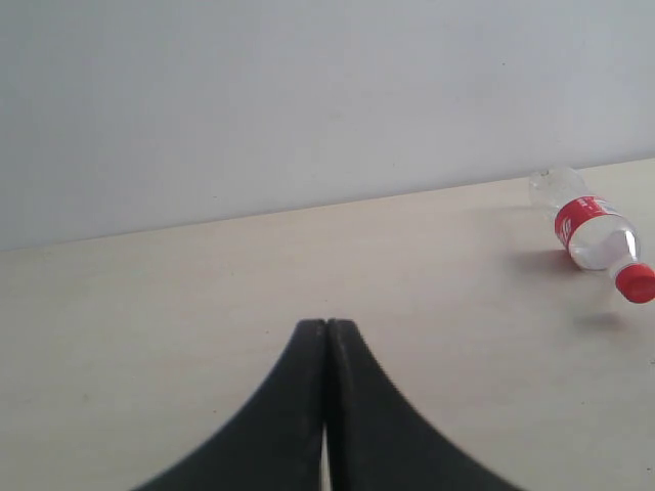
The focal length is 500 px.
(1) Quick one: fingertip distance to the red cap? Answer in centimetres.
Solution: 37 cm.
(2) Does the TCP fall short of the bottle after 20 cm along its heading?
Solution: Yes.
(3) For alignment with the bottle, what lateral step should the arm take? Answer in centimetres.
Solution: 25 cm to the right.
